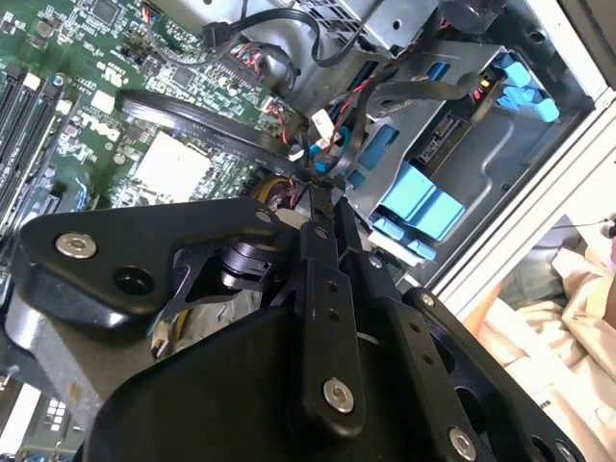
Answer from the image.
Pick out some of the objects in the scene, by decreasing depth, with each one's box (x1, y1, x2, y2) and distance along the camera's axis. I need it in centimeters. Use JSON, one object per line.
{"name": "beige cloth", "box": [477, 249, 616, 462], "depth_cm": 72.5}
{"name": "green circuit board", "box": [0, 0, 299, 291], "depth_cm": 27.1}
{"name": "black flat cable", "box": [203, 0, 384, 68], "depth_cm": 24.1}
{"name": "blue plastic latch", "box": [498, 86, 559, 123], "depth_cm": 23.0}
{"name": "blue plastic latch", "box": [407, 240, 437, 261], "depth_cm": 22.8}
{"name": "black flat cable", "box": [330, 65, 399, 174], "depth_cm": 22.1}
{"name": "blue plastic latch", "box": [382, 163, 465, 241], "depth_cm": 21.4}
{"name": "blue plastic latch", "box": [373, 217, 404, 241], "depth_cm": 21.4}
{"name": "blue plastic latch", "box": [493, 54, 532, 88], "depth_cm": 19.2}
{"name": "black flat cable", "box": [115, 90, 321, 183], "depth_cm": 14.9}

